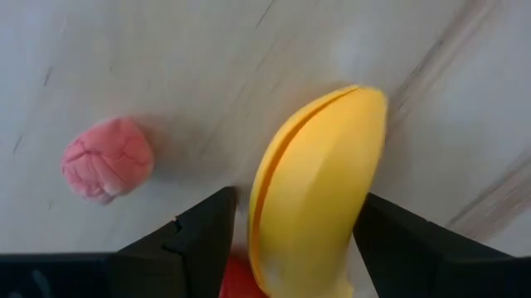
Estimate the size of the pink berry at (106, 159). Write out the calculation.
Real size: about 2.3 cm
Opposite edges: (88, 129), (127, 192)
Size in the image = sqrt((127 - 88)^2 + (192 - 129)^2) = 74 px
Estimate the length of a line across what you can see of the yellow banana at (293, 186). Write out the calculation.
Real size: about 3.5 cm
Opposite edges: (254, 178), (364, 201)
Size in the image = sqrt((364 - 254)^2 + (201 - 178)^2) = 112 px
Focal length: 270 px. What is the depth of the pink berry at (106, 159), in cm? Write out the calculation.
Distance from the camera = focal length * real size / size in the image = 270 * 2.3 / 74 = 8.4 cm
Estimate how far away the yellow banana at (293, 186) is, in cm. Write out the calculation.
Distance from the camera = focal length * real size / size in the image = 270 * 3.5 / 112 = 8.4 cm
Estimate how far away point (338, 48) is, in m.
0.087
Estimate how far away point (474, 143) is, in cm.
9.9
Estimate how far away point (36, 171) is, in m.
0.104
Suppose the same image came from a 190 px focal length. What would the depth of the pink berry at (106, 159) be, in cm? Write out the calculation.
Distance from the camera = focal length * real size / size in the image = 190 * 2.3 / 74 = 5.9 cm
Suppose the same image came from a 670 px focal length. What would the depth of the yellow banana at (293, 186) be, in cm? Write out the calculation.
Distance from the camera = focal length * real size / size in the image = 670 * 3.5 / 112 = 20.9 cm
